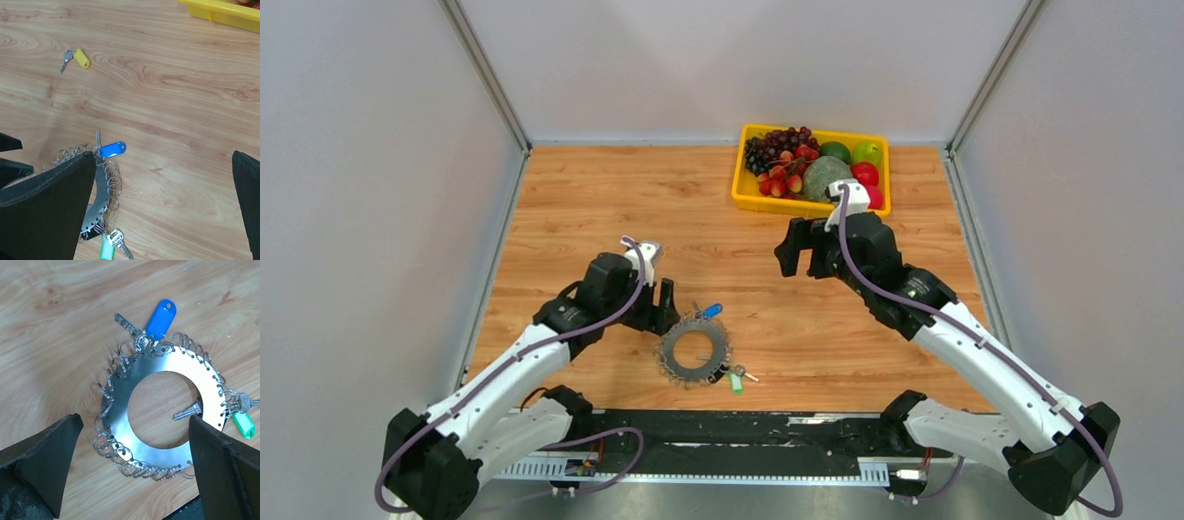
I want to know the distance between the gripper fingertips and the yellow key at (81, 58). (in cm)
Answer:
38.8
